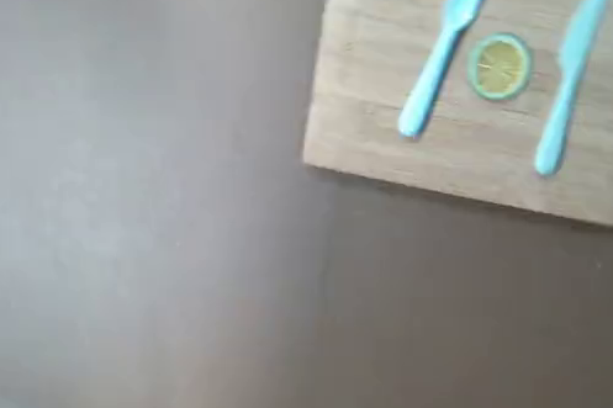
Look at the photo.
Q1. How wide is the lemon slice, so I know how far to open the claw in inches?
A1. In reality, the lemon slice is 2.3 inches wide.

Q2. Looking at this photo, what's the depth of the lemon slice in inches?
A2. The lemon slice has a depth from the camera of 17.7 inches.

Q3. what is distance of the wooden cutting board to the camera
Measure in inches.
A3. The photo places the wooden cutting board at a depth of 18.7 inches.

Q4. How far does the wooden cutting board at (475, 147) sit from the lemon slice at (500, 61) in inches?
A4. The wooden cutting board at (475, 147) lies at a distance from the lemon slice at (500, 61) of about 3.2 inches.

